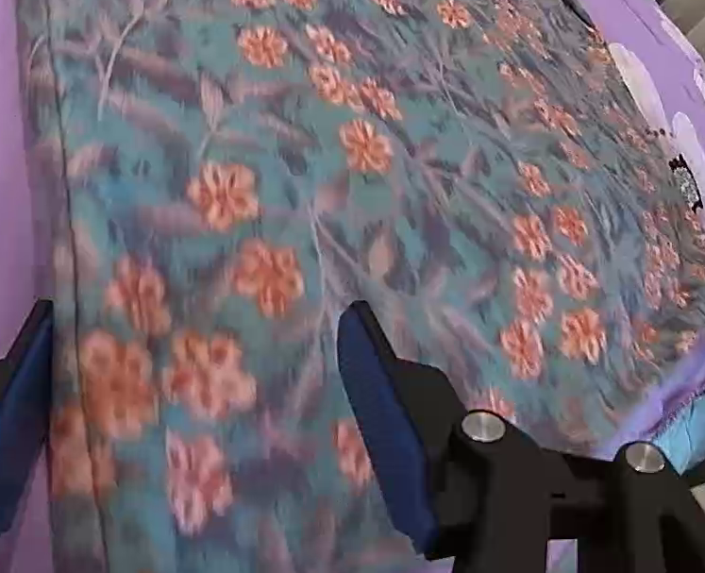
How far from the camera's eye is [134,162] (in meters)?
0.13

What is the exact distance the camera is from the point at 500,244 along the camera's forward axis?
7.54 inches

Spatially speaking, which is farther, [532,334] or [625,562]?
[532,334]

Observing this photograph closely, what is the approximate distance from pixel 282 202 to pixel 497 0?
0.791 ft

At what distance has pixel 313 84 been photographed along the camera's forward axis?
178 millimetres

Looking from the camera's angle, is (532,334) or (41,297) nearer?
(41,297)

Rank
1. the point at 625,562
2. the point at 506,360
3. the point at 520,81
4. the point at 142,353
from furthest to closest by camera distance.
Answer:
the point at 520,81 > the point at 506,360 > the point at 142,353 > the point at 625,562

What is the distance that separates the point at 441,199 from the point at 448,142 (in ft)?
0.10

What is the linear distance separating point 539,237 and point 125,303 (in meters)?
0.15

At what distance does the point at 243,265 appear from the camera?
13.5cm

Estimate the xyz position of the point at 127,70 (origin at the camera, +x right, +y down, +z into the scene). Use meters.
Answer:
(-0.059, -0.058, 0.139)

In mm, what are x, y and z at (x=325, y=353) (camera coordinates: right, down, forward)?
(-6, 16, 138)

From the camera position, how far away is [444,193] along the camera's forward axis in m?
0.19

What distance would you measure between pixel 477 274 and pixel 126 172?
0.11m

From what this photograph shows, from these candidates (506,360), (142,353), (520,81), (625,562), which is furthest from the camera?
(520,81)

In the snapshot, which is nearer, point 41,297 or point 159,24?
point 41,297

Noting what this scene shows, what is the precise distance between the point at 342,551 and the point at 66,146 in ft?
0.37

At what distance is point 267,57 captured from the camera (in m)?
0.17

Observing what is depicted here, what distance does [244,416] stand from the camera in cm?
12.1

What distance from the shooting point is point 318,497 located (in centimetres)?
12.4

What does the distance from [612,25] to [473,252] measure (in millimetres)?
368

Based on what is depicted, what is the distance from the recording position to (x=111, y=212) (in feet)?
0.39

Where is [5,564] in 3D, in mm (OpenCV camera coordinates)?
(-59, 57, 87)
